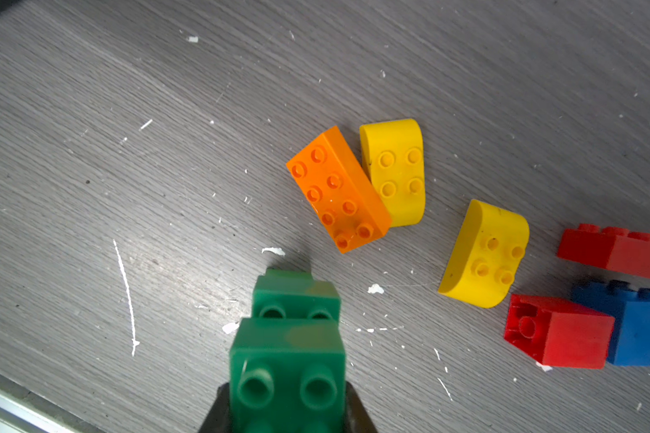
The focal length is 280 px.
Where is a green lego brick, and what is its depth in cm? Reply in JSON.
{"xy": [289, 355], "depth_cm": 7.7}
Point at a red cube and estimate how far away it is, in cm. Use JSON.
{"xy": [561, 332], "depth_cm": 16.8}
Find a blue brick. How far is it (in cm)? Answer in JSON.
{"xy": [600, 296], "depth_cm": 17.8}
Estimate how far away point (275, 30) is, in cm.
17.5
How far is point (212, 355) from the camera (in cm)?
20.4
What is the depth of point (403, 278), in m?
0.196
